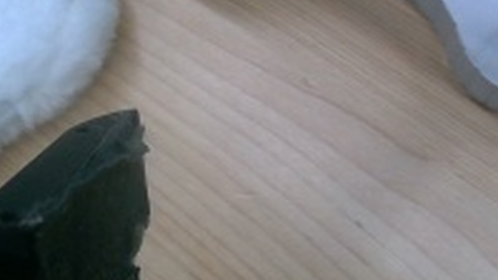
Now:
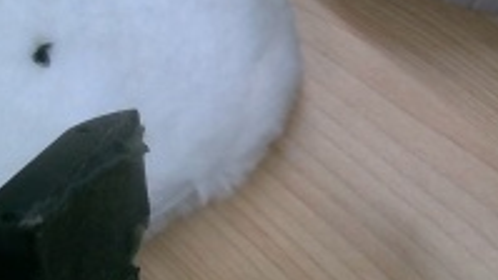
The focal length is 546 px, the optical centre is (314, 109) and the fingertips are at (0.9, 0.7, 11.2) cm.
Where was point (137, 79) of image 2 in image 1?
out of view
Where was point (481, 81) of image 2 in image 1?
[285, 17]
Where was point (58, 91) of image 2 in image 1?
out of view
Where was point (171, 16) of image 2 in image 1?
out of view
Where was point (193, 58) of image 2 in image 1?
out of view
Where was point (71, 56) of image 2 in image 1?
out of view
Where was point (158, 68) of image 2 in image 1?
out of view
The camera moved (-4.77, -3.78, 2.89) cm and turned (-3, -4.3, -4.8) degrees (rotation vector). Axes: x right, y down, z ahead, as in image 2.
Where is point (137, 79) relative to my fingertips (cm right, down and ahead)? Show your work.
Match in image 1: out of view, so can't triangulate
Estimated depth ≈ 14.6 cm
Right of the camera = (x - centre x) * depth / focal length = (137 - 314) * 14.6 / 546 = -4.7 cm
Down from the camera = (y - centre y) * depth / focal length = (79 - 109) * 14.6 / 546 = -0.8 cm
From the fingertips = (right, down, depth) - fingertips = (-4.7, -0.8, 14.6) - (0.9, 0.7, 11.2) = (-5.6, -1.5, 3.4) cm
Between the fingers? no
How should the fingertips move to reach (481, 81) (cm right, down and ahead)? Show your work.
Match in image 1: (285, 17)
Lens distortion: small
Corrected for the turn = (285, 17) rotated by (3, 4.3, 4.8) degrees = (335, -13)
Parallax in x = 335 - 481 = -146 px
Pixels from centre = 335 - 314 = 21 px
Depth = (focal length * move right - pixels from centre * move ahead) / parallax = (546 * (-4.77) - 21 * 2.89) / (-146) = (-2604.42 - 60.69) / (-146) = -2665.11 / (-146) = 18.3 cm
Right of the camera = (x - centre x) * depth / focal length = (481 - 314) * 18.3 / 546 = 5.6 cm
Down from the camera = (y - centre y) * depth / focal length = (81 - 109) * 18.3 / 546 = -0.9 cm
From the fingertips = (right, down, depth) - fingertips = (5.6, -0.9, 18.3) - (0.9, 0.7, 11.2) = (4.7, -1.6, 7.1) cm
Between the fingers? no
